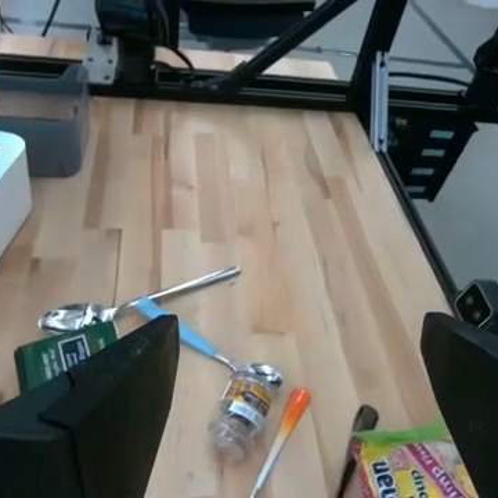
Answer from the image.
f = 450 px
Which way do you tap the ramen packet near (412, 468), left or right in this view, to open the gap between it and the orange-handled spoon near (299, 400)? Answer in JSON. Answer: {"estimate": "right"}
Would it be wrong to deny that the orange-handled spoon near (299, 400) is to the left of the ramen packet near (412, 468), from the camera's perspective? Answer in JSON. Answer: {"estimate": "yes"}
